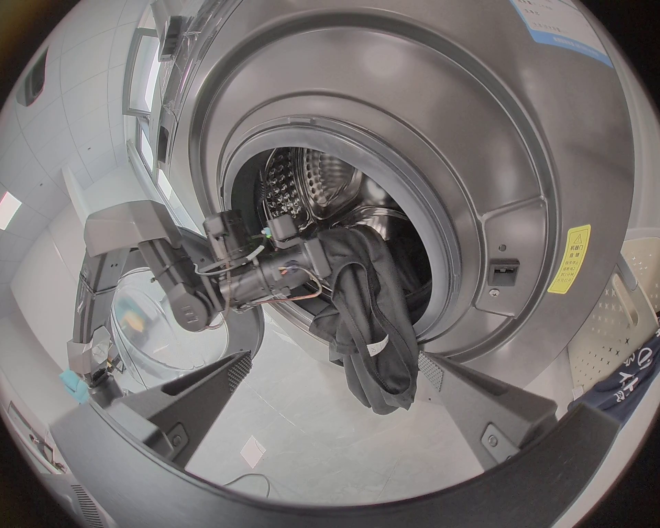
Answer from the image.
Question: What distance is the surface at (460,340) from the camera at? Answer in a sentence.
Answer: The distance from the camera to the surface at (460,340) is 6.4 in.

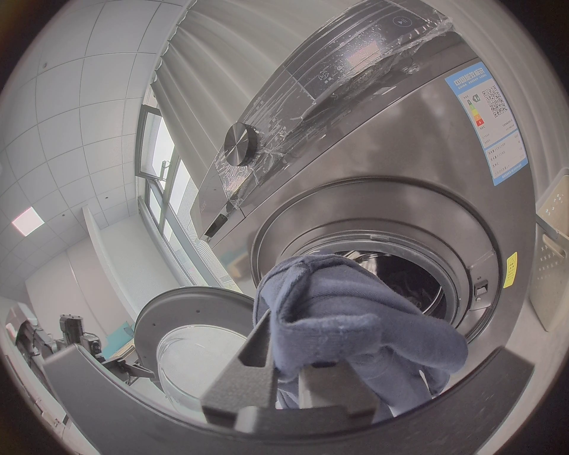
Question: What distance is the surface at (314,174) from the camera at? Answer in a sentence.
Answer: The distance from the camera to the surface at (314,174) is 6.5 in.

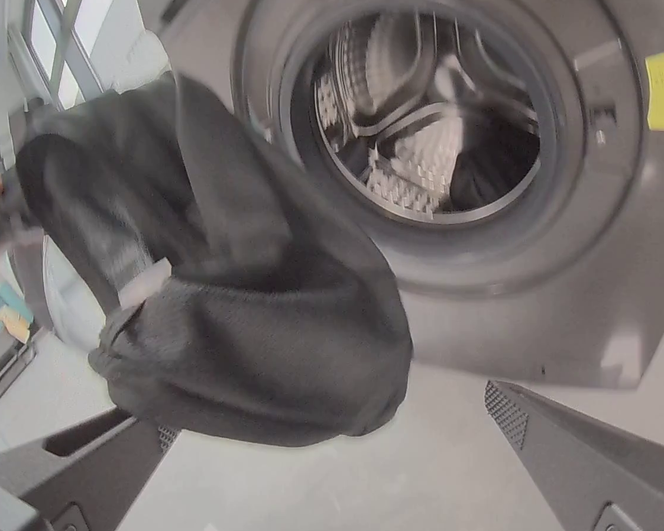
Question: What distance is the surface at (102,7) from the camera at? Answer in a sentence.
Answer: The distance from the camera to the surface at (102,7) is 50.5 in.

